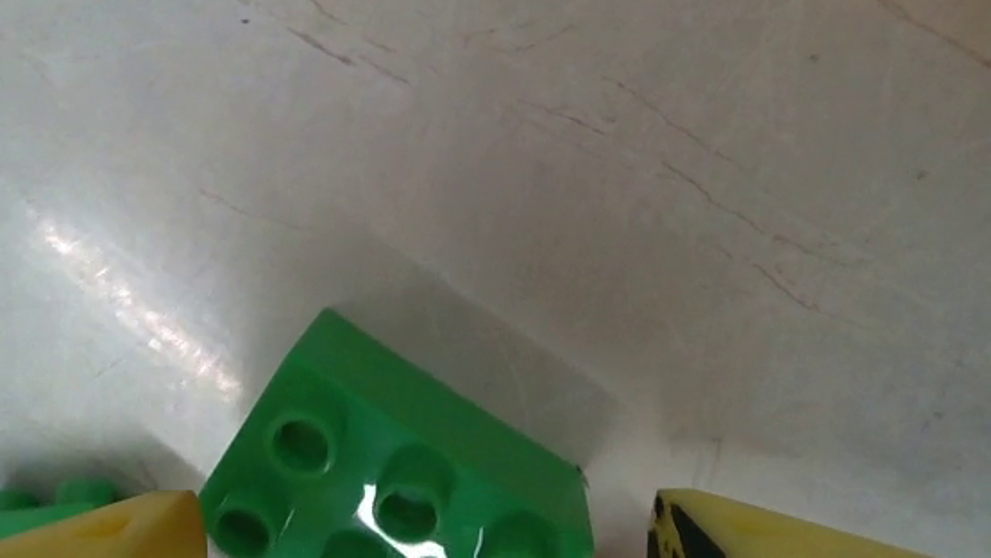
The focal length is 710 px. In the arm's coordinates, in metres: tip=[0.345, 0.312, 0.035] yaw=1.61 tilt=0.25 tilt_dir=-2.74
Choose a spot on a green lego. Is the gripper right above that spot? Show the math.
Green lego: pixel (396, 503)
Going straight down, the gripper lands at: (425, 528)
Error right in the picture ≈ -0.004 m
Error up in the picture ≈ 0.002 m
Picture right, in the arm's axes = (cos(yaw), sin(yaw)) = (cos(1.61), sin(1.61)) = (-0.039, 0.999)
Picture up, in the arm's axes = (-sin(yaw), cos(yaw)) = (-0.999, -0.039)
Move = error right × picture right + error up × picture up = -0.004 × (-0.039, 0.999) + 0.002 × (-0.999, -0.039) = (-0.002, -0.004) m
Goal = tip + move = (0.345, 0.312) + (-0.002, -0.004) = (0.343, 0.308) m
Length of the move = √((-0.002)² + (-0.004)²) = 0.004 m
Lined up (within 0.02 m)? 0.004 < 0.02, so yes
